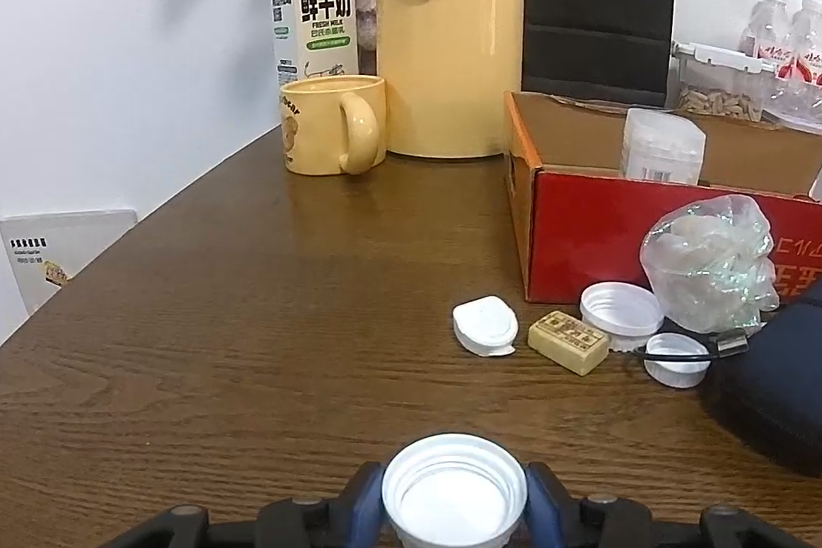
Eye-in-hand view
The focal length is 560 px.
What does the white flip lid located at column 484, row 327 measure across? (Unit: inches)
1.2 inches
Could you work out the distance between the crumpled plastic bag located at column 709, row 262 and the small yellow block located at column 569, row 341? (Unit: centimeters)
6.9 centimeters
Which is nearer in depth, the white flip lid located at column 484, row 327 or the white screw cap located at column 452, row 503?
The white screw cap
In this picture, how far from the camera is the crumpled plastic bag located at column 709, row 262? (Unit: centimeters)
21.0 centimeters
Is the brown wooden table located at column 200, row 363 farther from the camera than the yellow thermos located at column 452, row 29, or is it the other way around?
The yellow thermos
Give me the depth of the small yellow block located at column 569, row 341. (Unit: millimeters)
236 millimeters
